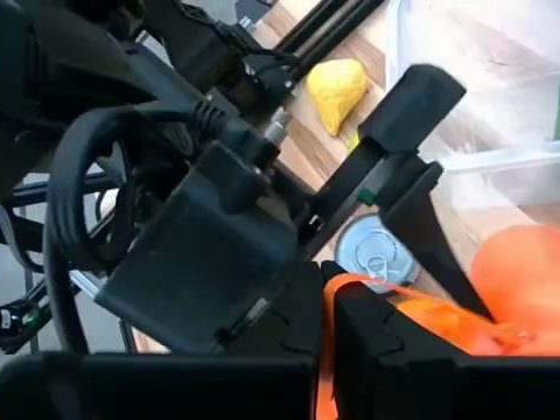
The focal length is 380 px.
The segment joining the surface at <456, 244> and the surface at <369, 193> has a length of 0.27 m.
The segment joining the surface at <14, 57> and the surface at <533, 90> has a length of 0.45 m.
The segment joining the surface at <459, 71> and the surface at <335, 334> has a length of 0.45 m.
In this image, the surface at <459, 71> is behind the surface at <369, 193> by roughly 0.29 m.
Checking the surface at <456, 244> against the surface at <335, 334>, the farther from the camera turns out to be the surface at <456, 244>.
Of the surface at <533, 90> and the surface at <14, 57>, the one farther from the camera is the surface at <533, 90>.
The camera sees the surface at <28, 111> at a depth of 0.09 m.
